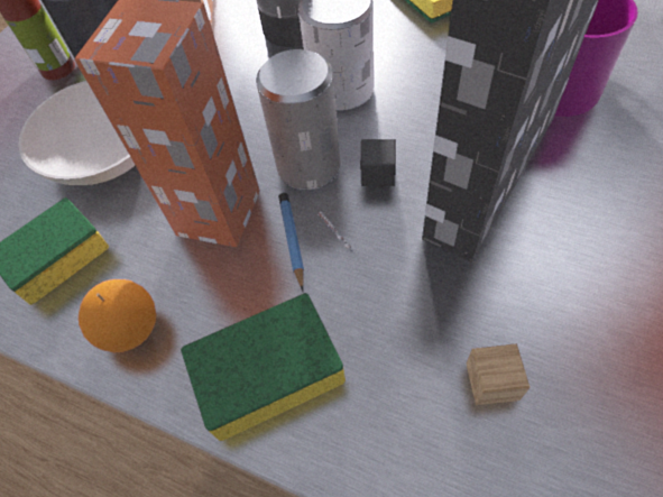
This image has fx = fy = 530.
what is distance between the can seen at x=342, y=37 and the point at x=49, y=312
As the crow flies, the can seen at x=342, y=37 to the point at x=49, y=312 is 374 mm.

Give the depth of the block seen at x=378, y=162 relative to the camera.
The camera sees the block seen at x=378, y=162 at a depth of 506 mm.

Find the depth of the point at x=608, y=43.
The camera sees the point at x=608, y=43 at a depth of 490 mm.

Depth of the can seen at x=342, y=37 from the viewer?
From the lens, the can seen at x=342, y=37 is about 511 mm away.

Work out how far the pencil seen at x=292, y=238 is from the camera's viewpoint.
The camera is separated from the pencil seen at x=292, y=238 by 496 mm.

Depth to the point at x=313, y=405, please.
The camera sees the point at x=313, y=405 at a depth of 421 mm.

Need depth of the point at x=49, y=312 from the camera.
The depth of the point at x=49, y=312 is 483 mm.

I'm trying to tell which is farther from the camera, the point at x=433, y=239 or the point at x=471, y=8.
In this photo, of the point at x=433, y=239 and the point at x=471, y=8, the more distant one is the point at x=433, y=239.

